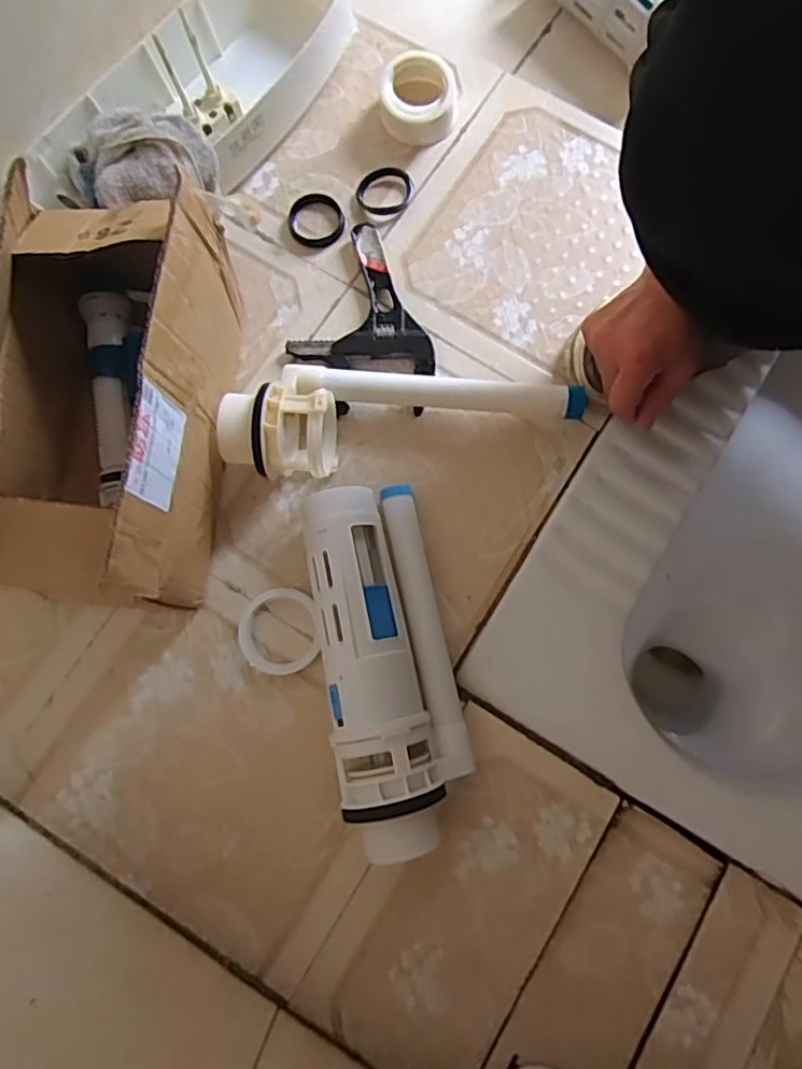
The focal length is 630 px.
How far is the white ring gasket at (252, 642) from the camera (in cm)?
54.1
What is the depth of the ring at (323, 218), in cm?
62.8
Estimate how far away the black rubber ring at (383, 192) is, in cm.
63.5
